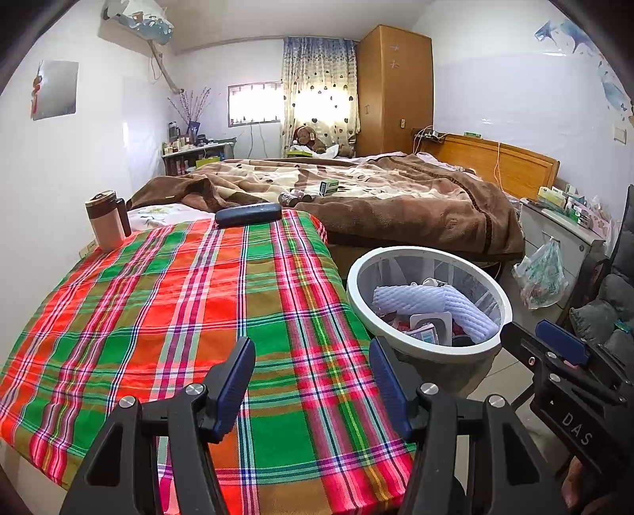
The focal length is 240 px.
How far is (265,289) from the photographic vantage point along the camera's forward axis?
0.299 metres

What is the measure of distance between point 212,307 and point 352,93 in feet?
9.330

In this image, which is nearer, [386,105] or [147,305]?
[147,305]

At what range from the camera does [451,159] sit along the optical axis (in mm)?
1534

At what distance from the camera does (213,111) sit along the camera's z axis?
210.1 cm

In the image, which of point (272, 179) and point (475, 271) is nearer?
point (475, 271)

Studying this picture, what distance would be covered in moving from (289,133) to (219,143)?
768 mm

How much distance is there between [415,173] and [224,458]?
64.70 inches

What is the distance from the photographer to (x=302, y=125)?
233.5 cm

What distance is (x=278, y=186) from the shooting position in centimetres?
95.4

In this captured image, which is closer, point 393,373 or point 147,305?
point 393,373

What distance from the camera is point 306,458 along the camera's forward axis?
132mm

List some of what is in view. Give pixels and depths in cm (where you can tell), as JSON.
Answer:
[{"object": "white round trash bin", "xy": [356, 277], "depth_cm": 31.7}, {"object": "plaid tablecloth", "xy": [158, 317], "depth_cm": 25.1}, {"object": "dark case", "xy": [248, 214], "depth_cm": 48.7}, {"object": "brown blanket", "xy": [396, 206], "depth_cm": 75.0}, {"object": "thermos mug", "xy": [105, 222]}, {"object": "small can", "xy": [293, 197], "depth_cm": 84.2}]

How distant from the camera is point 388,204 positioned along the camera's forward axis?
756 mm

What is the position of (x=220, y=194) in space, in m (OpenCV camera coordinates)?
(-0.384, -0.345, 0.908)

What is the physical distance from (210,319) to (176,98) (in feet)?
9.768

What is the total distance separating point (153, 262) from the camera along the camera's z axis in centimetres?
36.5

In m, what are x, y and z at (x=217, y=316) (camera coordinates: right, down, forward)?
(-0.109, 0.043, 0.258)
